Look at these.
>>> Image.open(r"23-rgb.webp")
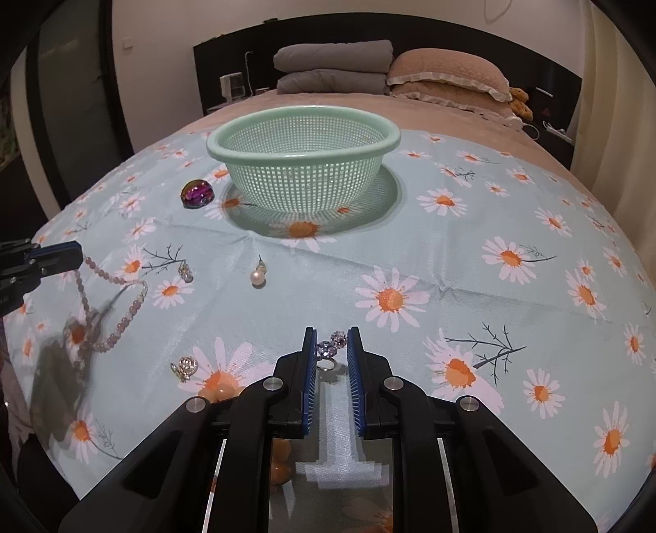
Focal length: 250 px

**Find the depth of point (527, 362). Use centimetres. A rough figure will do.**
Its depth is about 13 centimeters.

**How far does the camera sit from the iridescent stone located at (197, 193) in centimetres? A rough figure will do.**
27 centimeters or so.

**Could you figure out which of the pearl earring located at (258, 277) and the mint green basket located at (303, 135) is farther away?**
The mint green basket is the more distant one.

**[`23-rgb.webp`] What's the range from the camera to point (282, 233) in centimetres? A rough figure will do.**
It's about 23 centimeters away.

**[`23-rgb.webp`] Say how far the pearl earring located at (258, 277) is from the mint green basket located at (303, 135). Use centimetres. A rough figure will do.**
Around 25 centimeters.

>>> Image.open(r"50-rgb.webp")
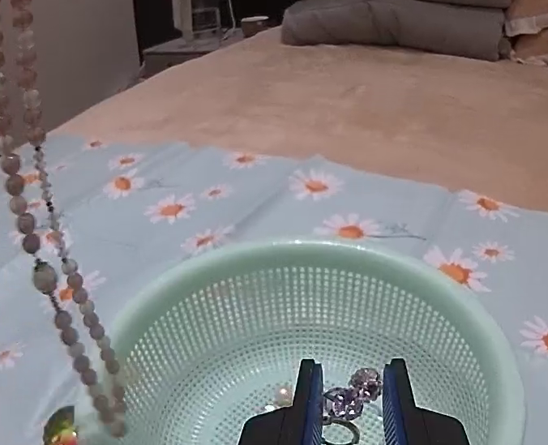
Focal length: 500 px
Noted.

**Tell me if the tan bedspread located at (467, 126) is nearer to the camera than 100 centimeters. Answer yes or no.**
yes

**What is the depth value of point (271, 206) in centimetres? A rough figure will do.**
Around 49 centimeters.

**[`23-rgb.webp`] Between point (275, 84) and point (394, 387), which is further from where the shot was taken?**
I'd go with point (275, 84).

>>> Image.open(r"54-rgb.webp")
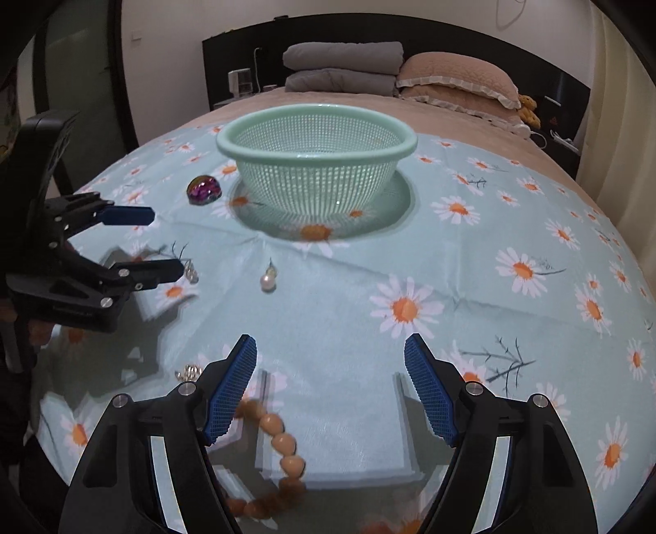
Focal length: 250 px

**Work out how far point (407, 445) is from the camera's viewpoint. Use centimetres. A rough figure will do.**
Depth: 11 centimeters.

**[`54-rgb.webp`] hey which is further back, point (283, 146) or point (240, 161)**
Probably point (283, 146).

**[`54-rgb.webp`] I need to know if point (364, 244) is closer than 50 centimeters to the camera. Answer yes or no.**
yes

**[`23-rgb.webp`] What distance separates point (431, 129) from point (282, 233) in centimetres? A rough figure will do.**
Estimated: 50 centimeters.

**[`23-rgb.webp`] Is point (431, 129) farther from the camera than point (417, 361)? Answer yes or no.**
yes

